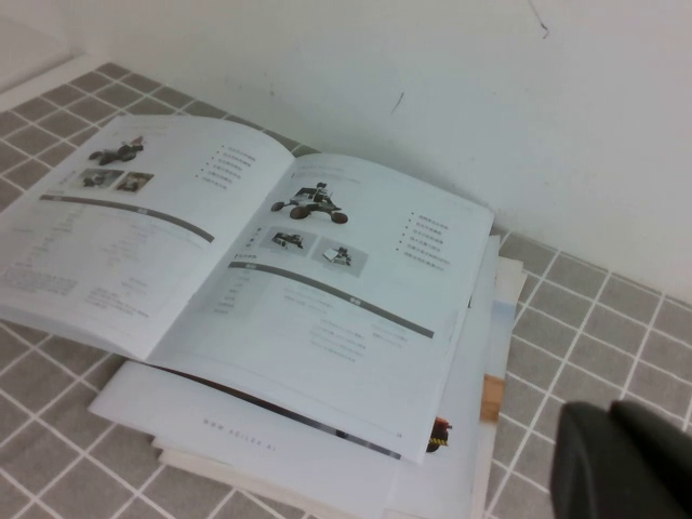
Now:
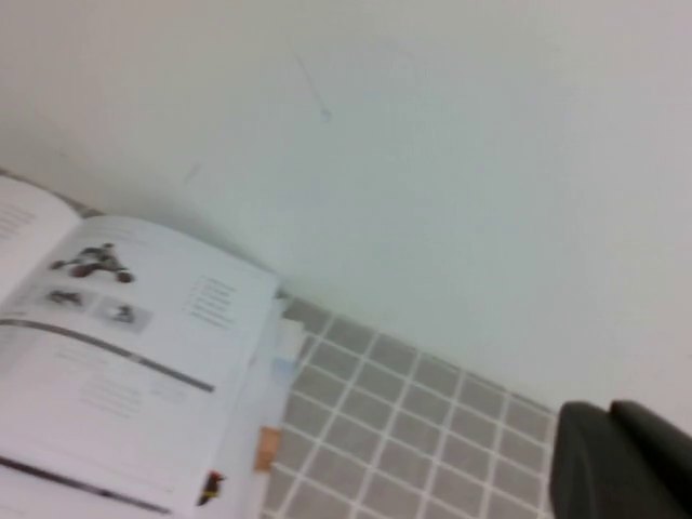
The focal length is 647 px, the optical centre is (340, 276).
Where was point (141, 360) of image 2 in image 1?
[361, 304]
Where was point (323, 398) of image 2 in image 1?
[550, 346]
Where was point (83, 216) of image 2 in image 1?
[296, 155]
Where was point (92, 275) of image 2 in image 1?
[309, 216]
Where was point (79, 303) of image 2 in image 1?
[300, 245]
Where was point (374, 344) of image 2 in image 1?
[606, 285]
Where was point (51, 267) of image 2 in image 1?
[273, 209]
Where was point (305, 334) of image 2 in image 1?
[525, 274]
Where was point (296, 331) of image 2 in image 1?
[516, 270]
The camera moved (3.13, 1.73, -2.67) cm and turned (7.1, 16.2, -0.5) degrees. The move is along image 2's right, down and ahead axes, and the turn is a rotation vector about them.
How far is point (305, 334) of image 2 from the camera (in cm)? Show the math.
Match in image 1: (525, 274)
Lens distortion: small
Corrected for the turn = (525, 274) rotated by (-7.1, -16.2, 0.5) degrees = (337, 354)
Disparity in x = 337 - 305 = 32 px
Pixels from centre = 337 - 340 = -3 px
Depth = (focal length · move right - pixels from centre · move ahead) / disparity = (647 · 3.13 - (-3) · (-2.67)) / 32 = (2025.11 - 8.01) / 32 = 2017.1 / 32 = 63.0 cm
